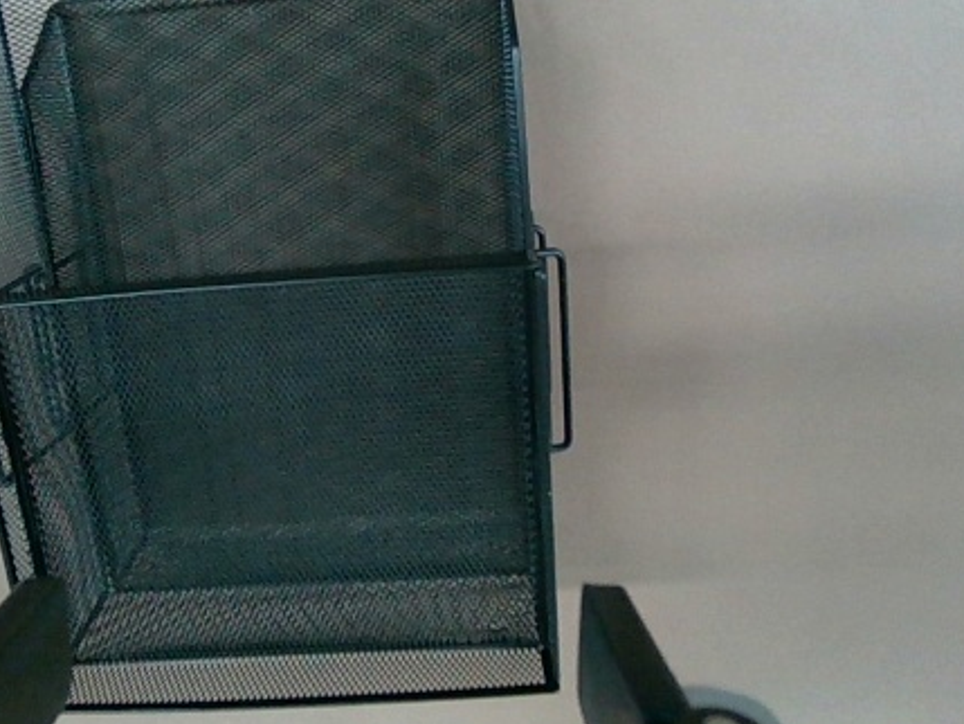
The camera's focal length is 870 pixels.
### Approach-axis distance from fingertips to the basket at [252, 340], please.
0.352 m

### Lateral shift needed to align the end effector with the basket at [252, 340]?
left: 0.067 m

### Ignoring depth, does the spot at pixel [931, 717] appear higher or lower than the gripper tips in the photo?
lower

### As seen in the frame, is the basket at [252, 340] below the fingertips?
no

